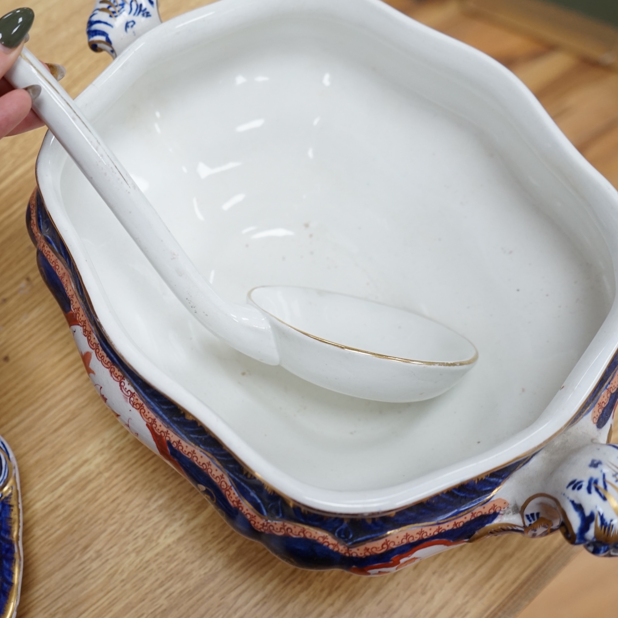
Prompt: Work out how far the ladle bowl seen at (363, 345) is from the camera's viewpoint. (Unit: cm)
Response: 37.5cm

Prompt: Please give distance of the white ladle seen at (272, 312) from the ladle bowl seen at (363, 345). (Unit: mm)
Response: 40mm

